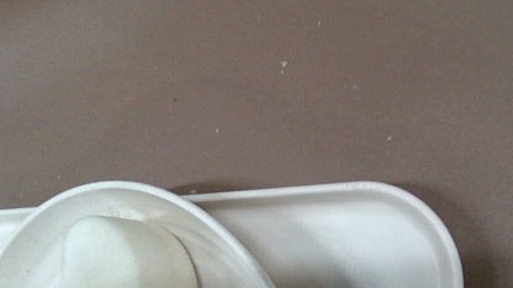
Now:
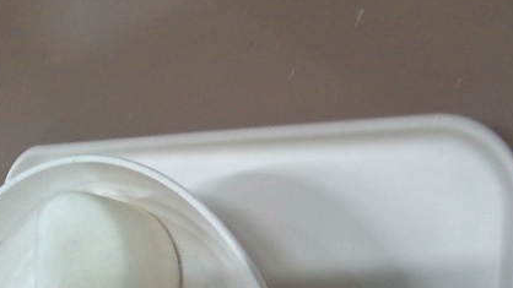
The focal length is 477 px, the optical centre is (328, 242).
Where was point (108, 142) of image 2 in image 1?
[36, 207]
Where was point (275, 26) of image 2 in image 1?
[198, 79]
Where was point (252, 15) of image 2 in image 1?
[174, 68]
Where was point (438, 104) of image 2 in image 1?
[368, 164]
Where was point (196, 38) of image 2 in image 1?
[120, 94]
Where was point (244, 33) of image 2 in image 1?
[167, 88]
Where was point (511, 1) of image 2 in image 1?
[439, 49]
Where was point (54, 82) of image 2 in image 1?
out of view
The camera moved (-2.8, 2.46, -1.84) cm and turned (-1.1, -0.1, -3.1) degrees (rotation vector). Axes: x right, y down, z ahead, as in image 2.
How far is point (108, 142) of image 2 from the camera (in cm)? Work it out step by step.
Match in image 1: (36, 207)
Lens distortion: small
Without the rotation = (36, 207) rotated by (1.1, 0.1, 3.1) degrees = (39, 182)
Disparity in x = 39 − 108 = -69 px
Pixels from centre = 39 − 328 = -289 px
Depth = (focal length × move right − pixels from centre × move ahead) ÷ disparity = (477 × (-2.8) − (-289) × (-1.84)) ÷ (-69) = (-1335.6 − 531.76) ÷ (-69) = -1867.36 ÷ (-69) = 27.1 cm
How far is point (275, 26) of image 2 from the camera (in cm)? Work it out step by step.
Match in image 1: (198, 79)
Lens distortion: small
Without the rotation = (198, 79) rotated by (1.1, 0.1, 3.1) degrees = (207, 62)
Disparity in x = 207 − 275 = -68 px
Pixels from centre = 207 − 328 = -121 px
Depth = (focal length × move right − pixels from centre × move ahead) ÷ disparity = (477 × (-2.8) − (-121) × (-1.84)) ÷ (-68) = (-1335.6 − 222.64) ÷ (-68) = -1558.24 ÷ (-68) = 22.9 cm
